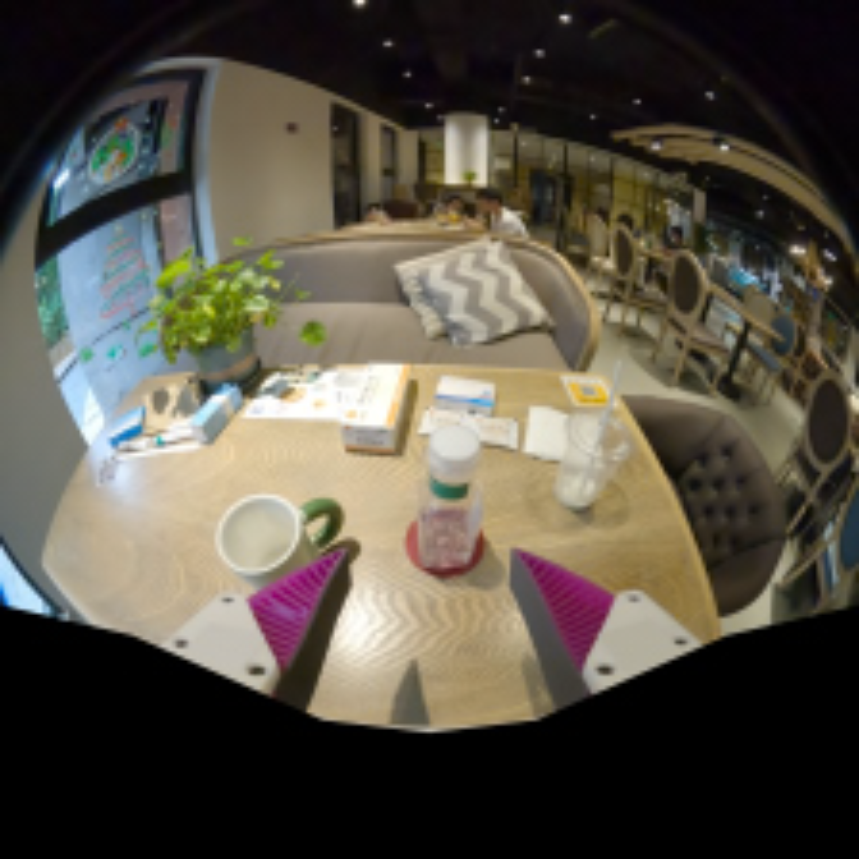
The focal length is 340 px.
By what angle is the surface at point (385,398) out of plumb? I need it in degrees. 87°
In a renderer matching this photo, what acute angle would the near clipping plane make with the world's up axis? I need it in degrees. 42°
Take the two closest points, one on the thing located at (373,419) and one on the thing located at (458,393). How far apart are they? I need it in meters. 0.04 m
